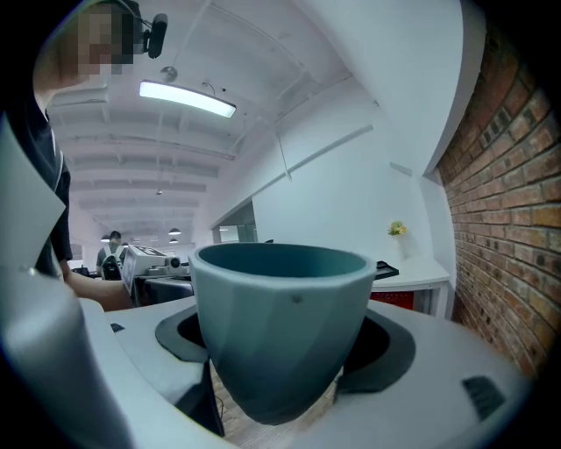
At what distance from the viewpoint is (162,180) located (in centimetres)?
326.9

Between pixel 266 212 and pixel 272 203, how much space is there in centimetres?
19.8

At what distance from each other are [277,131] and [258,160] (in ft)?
2.064

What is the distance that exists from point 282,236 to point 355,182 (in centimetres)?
124.1

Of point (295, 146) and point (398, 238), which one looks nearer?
point (398, 238)

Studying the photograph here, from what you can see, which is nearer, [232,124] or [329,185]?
[329,185]

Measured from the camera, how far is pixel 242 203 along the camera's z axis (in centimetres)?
286.1

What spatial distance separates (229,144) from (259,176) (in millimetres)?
1270

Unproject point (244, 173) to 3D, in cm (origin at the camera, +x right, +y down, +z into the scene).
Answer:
(-75.8, -111.1, 262.5)

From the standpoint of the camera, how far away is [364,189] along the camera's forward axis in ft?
3.905

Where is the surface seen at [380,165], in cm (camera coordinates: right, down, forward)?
(97.5, -59.4, 104.8)

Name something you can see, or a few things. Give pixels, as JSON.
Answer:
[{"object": "cup", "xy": [280, 334]}]

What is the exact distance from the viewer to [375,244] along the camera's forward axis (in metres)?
1.133

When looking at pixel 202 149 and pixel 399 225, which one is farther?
pixel 202 149

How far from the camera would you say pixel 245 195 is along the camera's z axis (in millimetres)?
2626

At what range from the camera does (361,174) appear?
1.194 metres

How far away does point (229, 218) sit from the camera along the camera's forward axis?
4196mm

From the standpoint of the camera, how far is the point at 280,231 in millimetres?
2042
